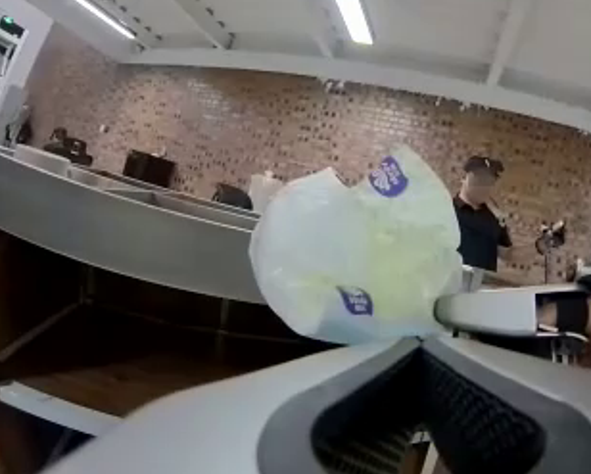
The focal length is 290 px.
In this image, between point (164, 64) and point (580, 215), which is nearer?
point (580, 215)

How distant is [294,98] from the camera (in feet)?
8.515

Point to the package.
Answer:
(352, 254)

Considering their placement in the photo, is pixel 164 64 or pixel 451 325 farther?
pixel 164 64

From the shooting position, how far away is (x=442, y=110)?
2111 mm

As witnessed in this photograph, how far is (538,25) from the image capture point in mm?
1190

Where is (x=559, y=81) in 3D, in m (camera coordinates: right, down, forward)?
(2.204, -1.358, 1.580)

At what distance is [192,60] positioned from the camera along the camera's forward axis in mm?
3088

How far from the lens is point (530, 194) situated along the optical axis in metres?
1.806

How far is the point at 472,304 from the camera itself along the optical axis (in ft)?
0.549

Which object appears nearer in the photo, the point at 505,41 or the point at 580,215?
the point at 505,41

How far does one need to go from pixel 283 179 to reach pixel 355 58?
1.352 m

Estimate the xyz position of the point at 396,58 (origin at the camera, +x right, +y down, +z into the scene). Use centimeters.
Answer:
(84.0, -166.2, 226.4)

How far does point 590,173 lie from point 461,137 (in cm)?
123.5

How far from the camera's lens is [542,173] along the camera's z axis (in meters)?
1.761

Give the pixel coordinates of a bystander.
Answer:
(482, 212)

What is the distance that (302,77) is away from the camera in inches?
101.77

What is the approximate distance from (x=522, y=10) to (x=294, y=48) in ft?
7.065

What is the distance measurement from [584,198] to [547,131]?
0.690 metres
